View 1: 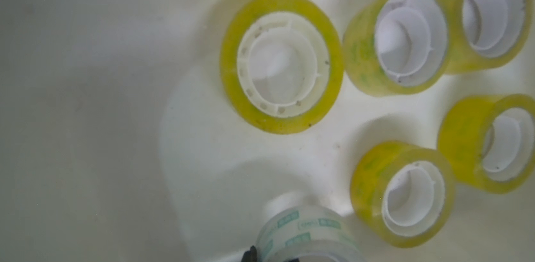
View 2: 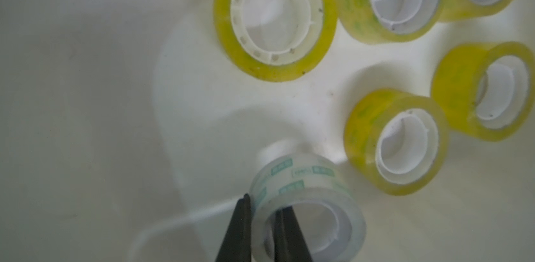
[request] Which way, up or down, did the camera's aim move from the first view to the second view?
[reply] Down.
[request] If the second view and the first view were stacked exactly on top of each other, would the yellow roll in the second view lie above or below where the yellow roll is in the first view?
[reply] Above.
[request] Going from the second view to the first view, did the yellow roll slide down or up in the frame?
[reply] Down.
